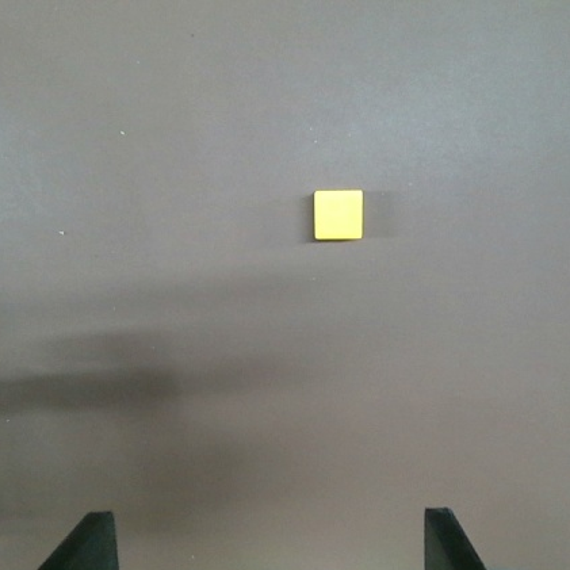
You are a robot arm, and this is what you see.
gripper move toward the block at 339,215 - Right 5.0 cm, up 13.0 cm and forward 40.1 cm
